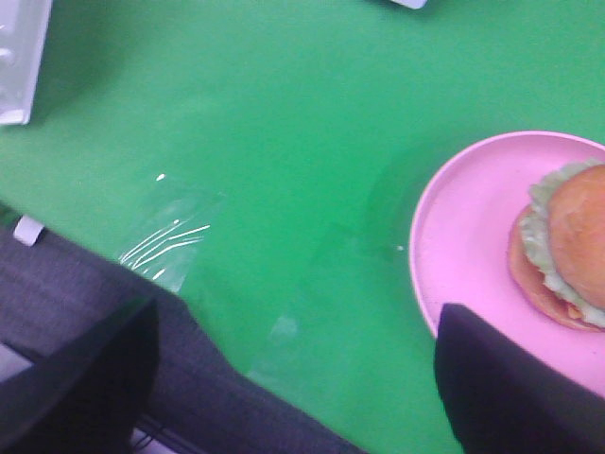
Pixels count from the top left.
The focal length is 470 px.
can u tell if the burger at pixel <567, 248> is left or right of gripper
Right, no doubt.
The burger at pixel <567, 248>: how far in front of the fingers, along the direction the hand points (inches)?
I'd say 5.5 inches.
